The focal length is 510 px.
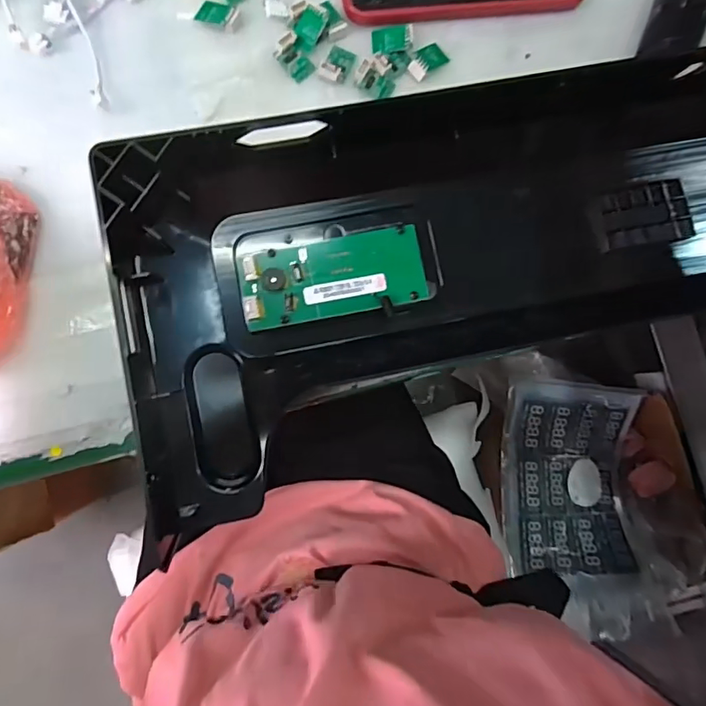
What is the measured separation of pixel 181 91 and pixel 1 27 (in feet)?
0.38

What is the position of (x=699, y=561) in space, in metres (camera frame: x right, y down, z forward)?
(0.564, 0.340, 0.952)

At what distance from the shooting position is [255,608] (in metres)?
0.33

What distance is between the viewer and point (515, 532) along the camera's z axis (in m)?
0.89

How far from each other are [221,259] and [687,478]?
37.88 inches

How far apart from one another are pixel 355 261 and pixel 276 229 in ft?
0.17

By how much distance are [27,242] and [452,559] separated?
1.275ft

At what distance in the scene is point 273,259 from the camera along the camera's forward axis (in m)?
0.29

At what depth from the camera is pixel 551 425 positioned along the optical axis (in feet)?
3.03

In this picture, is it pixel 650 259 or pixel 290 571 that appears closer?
pixel 650 259

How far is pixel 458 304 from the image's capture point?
1.058 feet

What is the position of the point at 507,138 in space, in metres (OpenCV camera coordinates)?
(0.091, -0.131, 0.315)

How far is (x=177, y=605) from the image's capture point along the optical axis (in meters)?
0.41

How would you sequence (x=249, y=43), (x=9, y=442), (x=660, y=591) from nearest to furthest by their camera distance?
(x=9, y=442) → (x=249, y=43) → (x=660, y=591)

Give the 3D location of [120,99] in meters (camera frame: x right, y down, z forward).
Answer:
(-0.145, -0.158, 0.291)

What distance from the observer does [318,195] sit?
0.32 metres

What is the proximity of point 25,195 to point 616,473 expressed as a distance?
99.6 centimetres

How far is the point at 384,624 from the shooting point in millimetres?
302

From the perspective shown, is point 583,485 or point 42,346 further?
point 583,485

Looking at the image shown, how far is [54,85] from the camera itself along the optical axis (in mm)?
283

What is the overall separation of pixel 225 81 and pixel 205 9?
0.166ft

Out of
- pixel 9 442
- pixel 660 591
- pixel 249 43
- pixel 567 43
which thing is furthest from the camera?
pixel 660 591

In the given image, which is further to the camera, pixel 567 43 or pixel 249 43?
pixel 567 43
